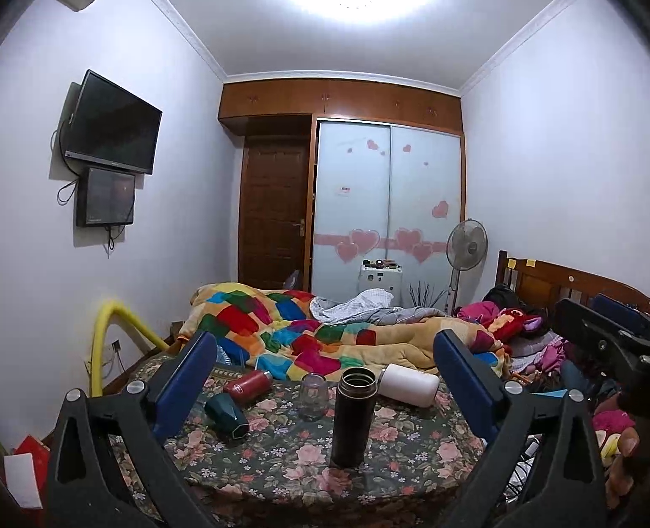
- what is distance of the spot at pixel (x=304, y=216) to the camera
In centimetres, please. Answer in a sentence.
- I'd say 292 cm.
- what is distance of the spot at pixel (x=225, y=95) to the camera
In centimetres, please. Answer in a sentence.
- I'd say 215 cm.
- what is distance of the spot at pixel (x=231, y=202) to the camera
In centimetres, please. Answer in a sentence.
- I'd say 290 cm.
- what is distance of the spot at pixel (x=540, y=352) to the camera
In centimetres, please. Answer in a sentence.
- I'd say 90 cm.
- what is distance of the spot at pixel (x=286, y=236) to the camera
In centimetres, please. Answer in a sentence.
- I'd say 296 cm.
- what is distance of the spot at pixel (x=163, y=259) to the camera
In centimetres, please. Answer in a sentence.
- I'd say 161 cm.
